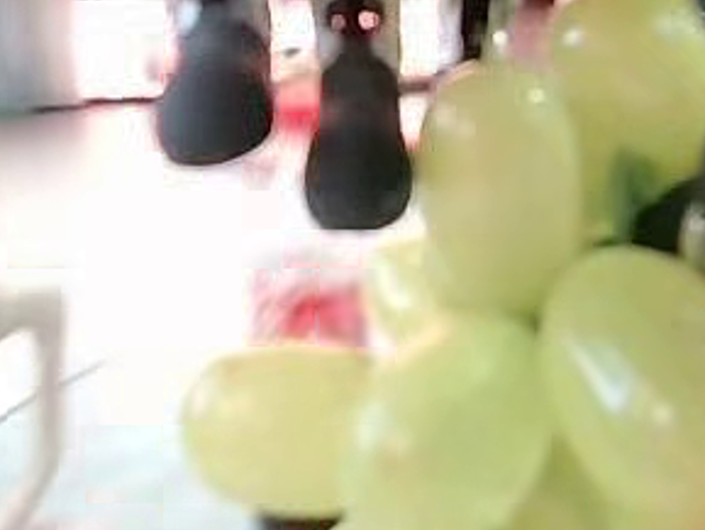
(1) what is distance of the spot at pixel (594, 1) to the camera
(a) 10.4 centimetres
(b) 20.4 centimetres
(c) 5.3 centimetres
(d) 40.3 centimetres
Solution: a
(2) Now find how far the spot at pixel (215, 91) is from the spot at pixel (594, 1).
(a) 5.6 centimetres
(b) 8.9 centimetres
Solution: a
(3) how far away is the spot at pixel (533, 401) from the camera in this shot
(a) 9.2 centimetres
(b) 5.1 centimetres
Solution: a
(4) Depth estimate for the spot at pixel (567, 435), please.
(a) 41.1 centimetres
(b) 9.0 centimetres
(c) 87.8 centimetres
(d) 19.2 centimetres
Solution: b
(5) Tell me how far it is between the spot at pixel (598, 89) and the spot at pixel (462, 203).
(a) 12.0 centimetres
(b) 5.7 centimetres
(c) 2.7 centimetres
(d) 1.3 centimetres
Solution: c
(6) The spot at pixel (215, 91) — depth?
(a) 22.2 centimetres
(b) 2.2 centimetres
(c) 10.3 centimetres
(d) 4.8 centimetres
Solution: c
(7) If I'm looking through this camera, how far away is the spot at pixel (598, 89)?
(a) 10.1 centimetres
(b) 19.6 centimetres
(c) 38.1 centimetres
(d) 5.2 centimetres
Solution: a
